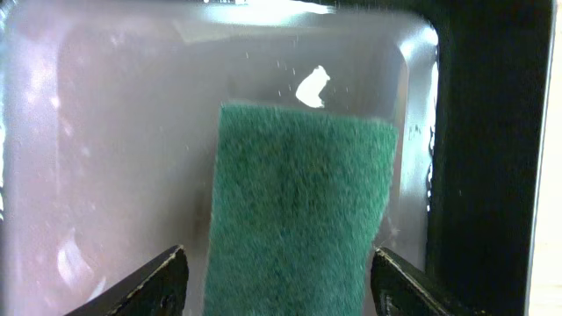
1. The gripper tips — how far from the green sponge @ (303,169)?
About 3.3 centimeters
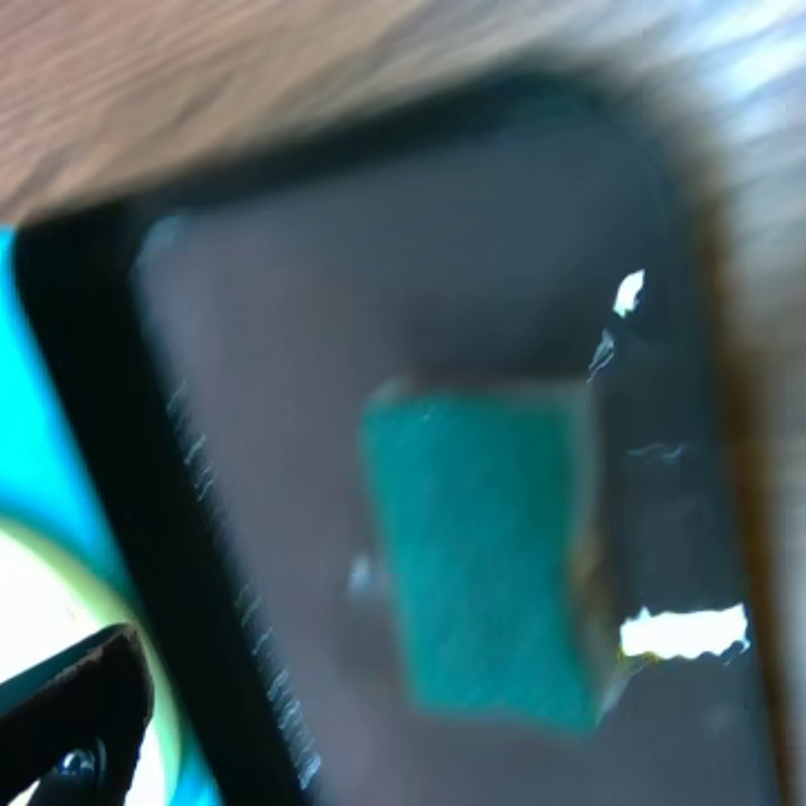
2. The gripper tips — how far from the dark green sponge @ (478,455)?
About 8.3 centimeters
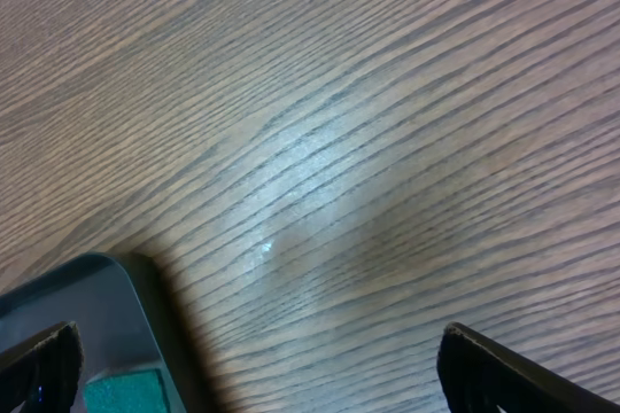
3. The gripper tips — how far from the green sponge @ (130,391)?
About 19.3 centimeters
